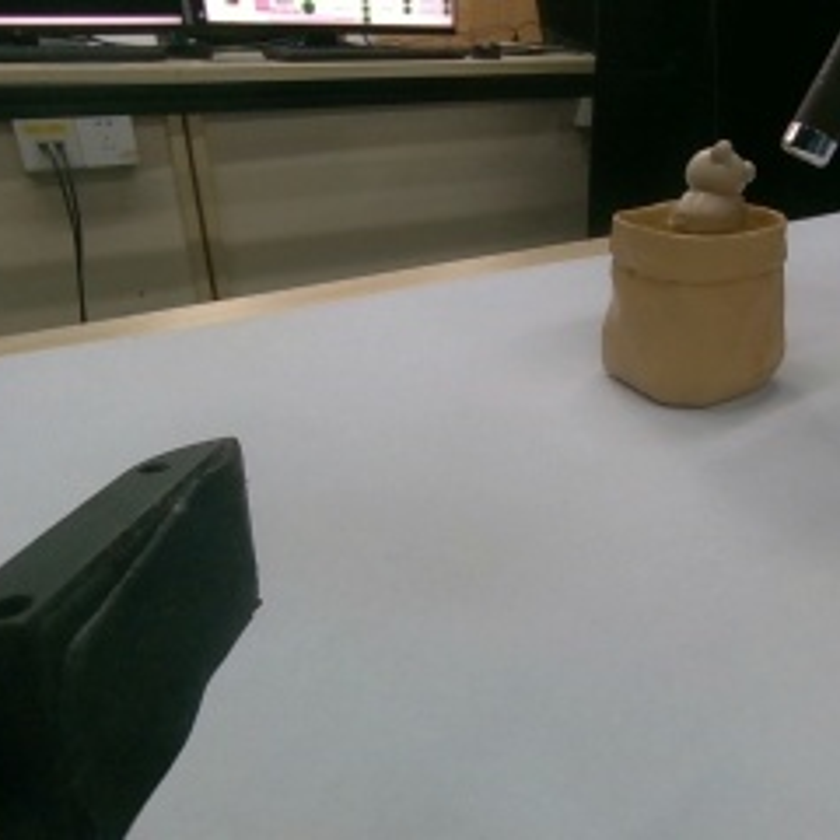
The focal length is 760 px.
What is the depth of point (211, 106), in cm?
127.7
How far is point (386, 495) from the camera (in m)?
0.275
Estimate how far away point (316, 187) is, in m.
1.468
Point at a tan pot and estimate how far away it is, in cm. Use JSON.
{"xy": [694, 323], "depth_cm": 31.6}
